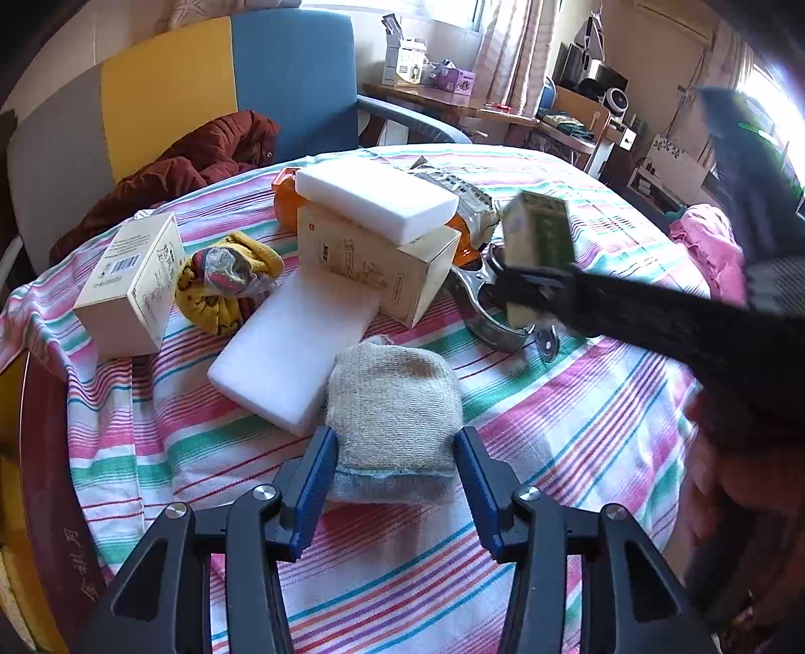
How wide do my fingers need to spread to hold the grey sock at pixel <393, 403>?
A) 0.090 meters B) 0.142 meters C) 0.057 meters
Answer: C
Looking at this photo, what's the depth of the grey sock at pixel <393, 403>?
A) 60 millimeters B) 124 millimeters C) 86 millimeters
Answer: B
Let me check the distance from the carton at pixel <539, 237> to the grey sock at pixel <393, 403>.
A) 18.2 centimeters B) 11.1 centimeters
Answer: B
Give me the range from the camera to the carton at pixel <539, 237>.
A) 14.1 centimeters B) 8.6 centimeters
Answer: A
